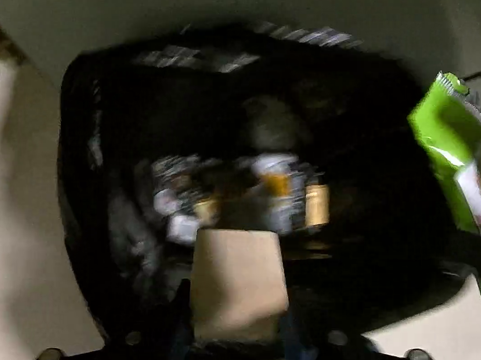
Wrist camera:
> which direction in depth does the torn brown wrapper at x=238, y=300 travel to get to the black trash bag at x=187, y=93: farther from the camera or closer to it?
farther
> With fingers that open to 0.06 meters, is the torn brown wrapper too wide for the gripper to close around it? Answer yes or no.
no
> Compared to the torn brown wrapper, which way vertically is the black trash bag at x=187, y=93 in the image, down or up?
up
